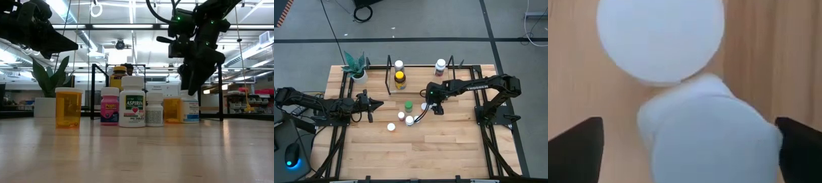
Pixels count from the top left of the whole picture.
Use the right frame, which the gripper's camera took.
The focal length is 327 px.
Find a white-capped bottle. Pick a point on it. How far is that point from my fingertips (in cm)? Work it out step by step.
Where the fingertips would meet: at (694, 129), depth: about 10.9 cm
White-capped bottle: at (714, 162), depth: about 9.3 cm
Forward = object depth - fingertip depth = 9.3 - 10.9 = -1.6 cm
Right of the fingertips: about 0.4 cm
Down from the fingertips: about 0.7 cm
Total distance = sqrt(forward^2 + right^2 + down^2) = sqrt((-1.6)^2 + 0.4^2 + 0.7^2) = 1.8 cm
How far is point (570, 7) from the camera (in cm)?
17.8
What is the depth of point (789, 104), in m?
0.181
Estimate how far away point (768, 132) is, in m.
0.095
